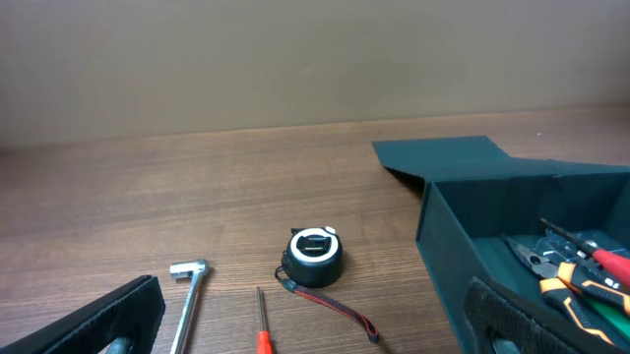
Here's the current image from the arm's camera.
Tell me whether the jaws would still fall short of the red handle at (263, 339) once pushed 20 centimeters along their axis. no
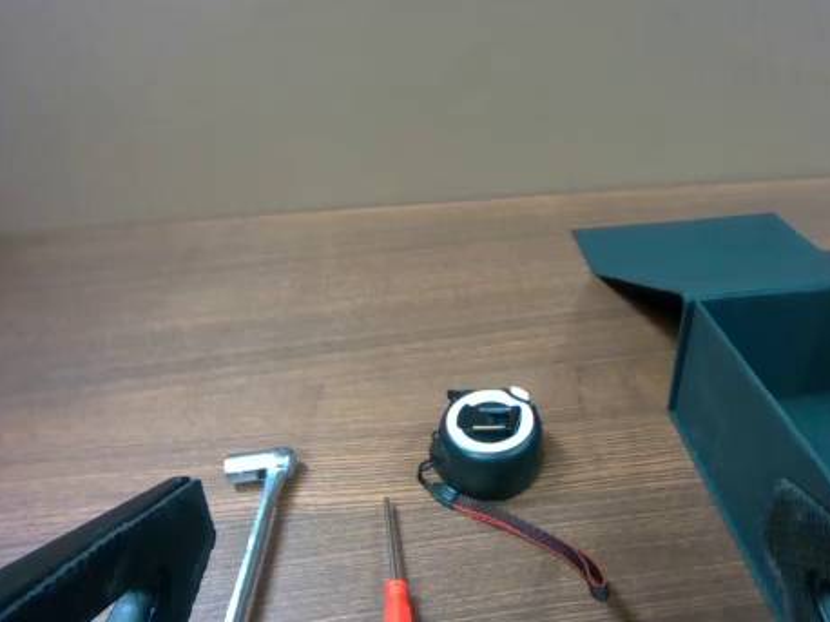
Tell me whether the jaws would still fall short of the red handle at (395, 592) once pushed 4 centimeters along their axis. yes
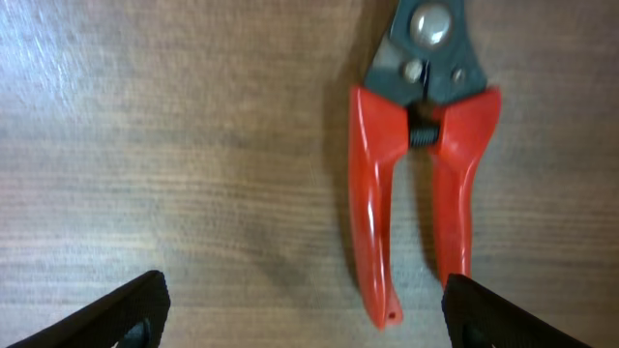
Tell me whether the jaws would still fall short of the orange-and-black pliers once pushed 6 centimeters along their axis. no
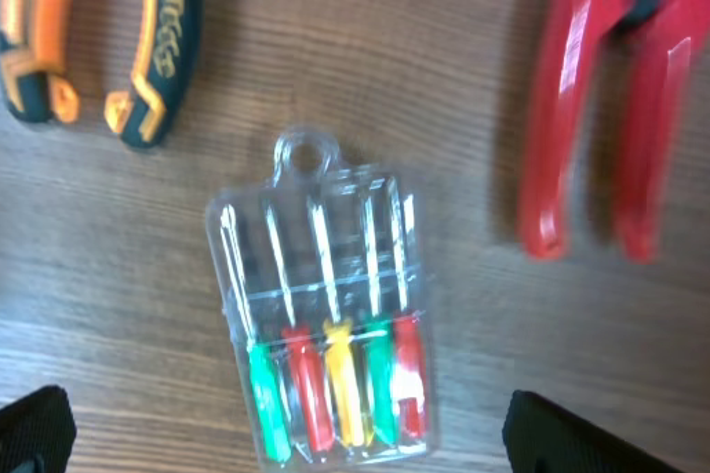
Tell me whether the jaws would still fall short of the case once pushed 15 centimeters along their axis. no
